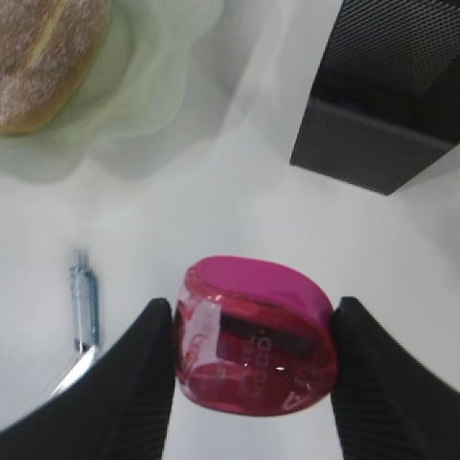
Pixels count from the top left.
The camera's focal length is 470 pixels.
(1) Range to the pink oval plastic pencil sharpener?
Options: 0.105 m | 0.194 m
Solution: 0.105 m
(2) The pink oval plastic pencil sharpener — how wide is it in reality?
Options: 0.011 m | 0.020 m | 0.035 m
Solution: 0.035 m
